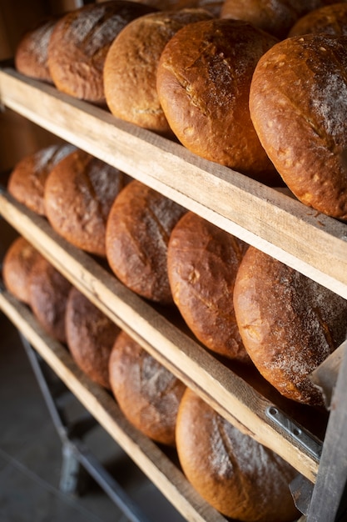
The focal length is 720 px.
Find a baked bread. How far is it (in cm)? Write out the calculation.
Position in the image: (215, 92)
Edges: (200, 22), (231, 175)
Span in the image = √((231 - 200)² + (175 - 22)²) = 156 px
Real span ≈ 24.0 cm
Distance = focal length × real span / span in the image = 720 × 24.0 / 156 = 110.8 cm
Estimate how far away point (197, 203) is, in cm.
111.1
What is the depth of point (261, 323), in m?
1.120
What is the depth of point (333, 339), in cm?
111.3
